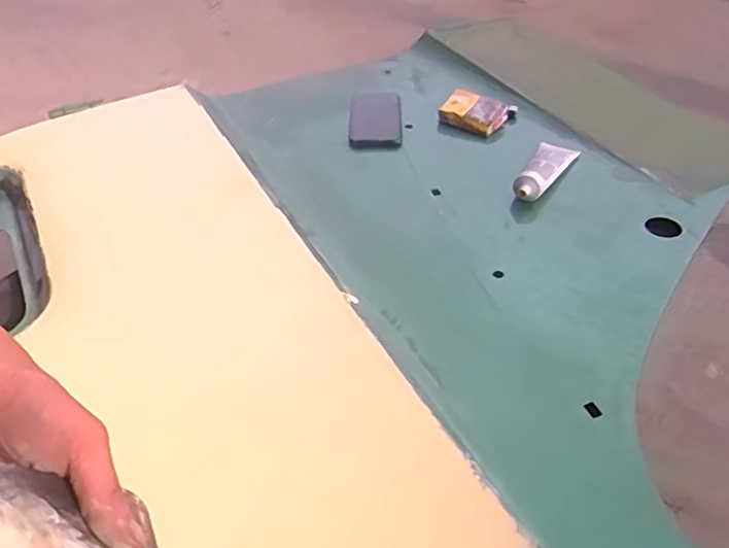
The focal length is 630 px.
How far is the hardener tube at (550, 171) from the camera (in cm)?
82.8
